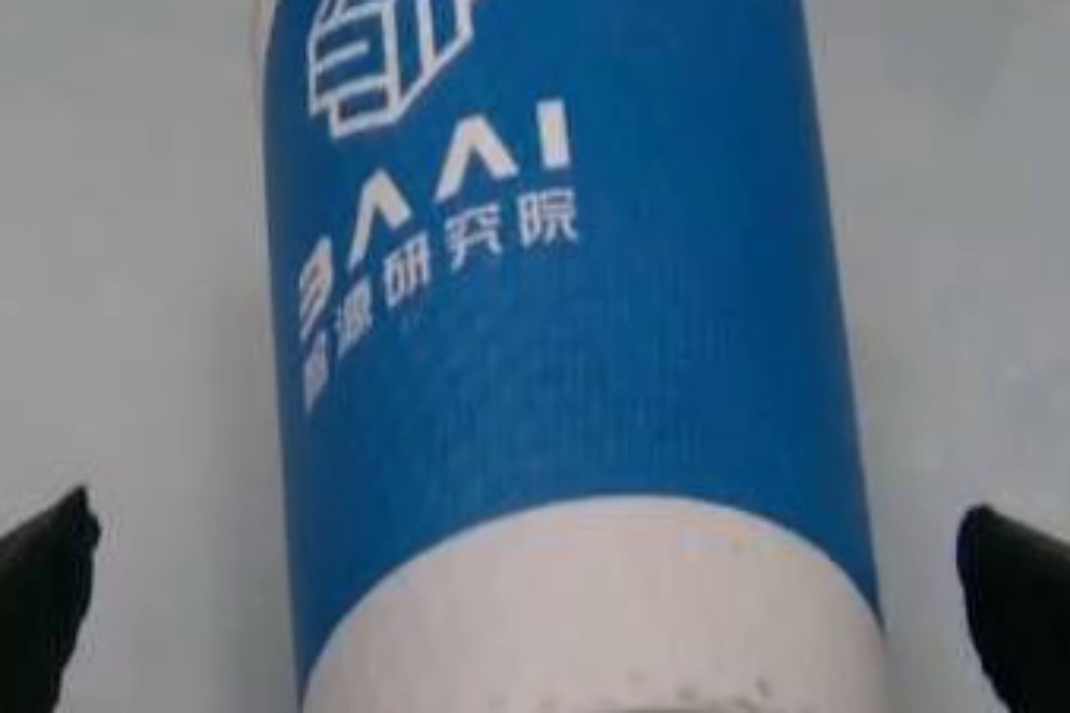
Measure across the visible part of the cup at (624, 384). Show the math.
True size ≈ 6.0 cm
Opposite edges: (277, 408), (851, 369)
Size in pixels = √((851 − 277)² + (408 − 369)²) = 575 px
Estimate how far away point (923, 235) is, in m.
0.20
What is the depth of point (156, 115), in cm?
23.8
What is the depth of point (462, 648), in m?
0.09
